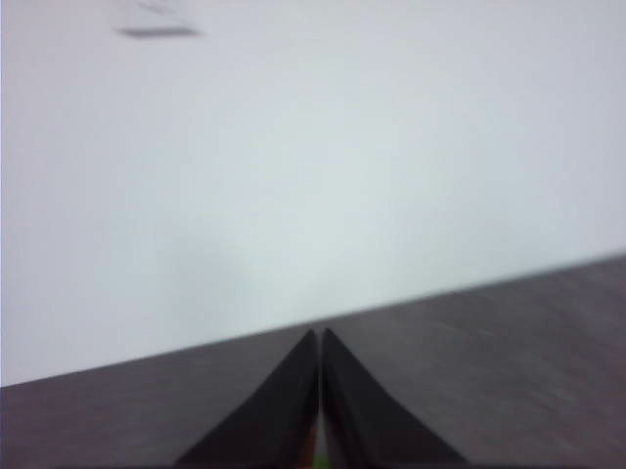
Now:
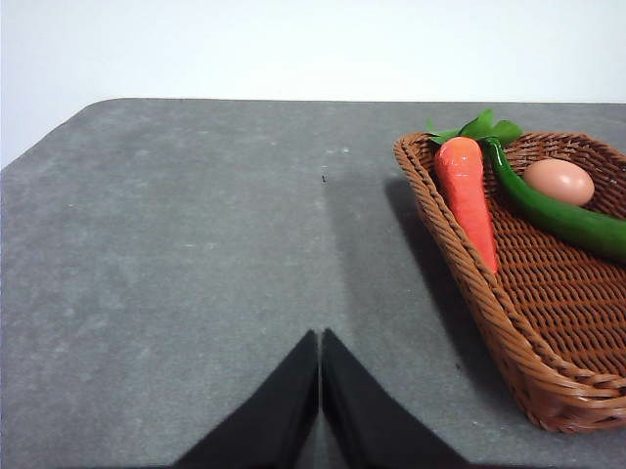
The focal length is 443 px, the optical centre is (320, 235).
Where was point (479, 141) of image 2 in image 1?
out of view
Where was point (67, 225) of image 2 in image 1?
out of view
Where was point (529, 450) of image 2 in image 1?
out of view
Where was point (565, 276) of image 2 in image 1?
out of view
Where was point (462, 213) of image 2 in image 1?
out of view
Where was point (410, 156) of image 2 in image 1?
out of view
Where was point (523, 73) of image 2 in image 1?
[364, 289]
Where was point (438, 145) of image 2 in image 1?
out of view
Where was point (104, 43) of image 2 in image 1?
out of view
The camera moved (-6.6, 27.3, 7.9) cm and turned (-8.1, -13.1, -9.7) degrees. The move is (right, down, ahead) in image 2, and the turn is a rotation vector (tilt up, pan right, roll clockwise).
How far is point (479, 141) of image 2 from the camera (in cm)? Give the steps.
Same point in image 1: out of view, so can't triangulate
Estimated depth ≈ 39.7 cm
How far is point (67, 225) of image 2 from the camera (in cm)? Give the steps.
Same point in image 1: out of view, so can't triangulate
Estimated depth ≈ 38.7 cm
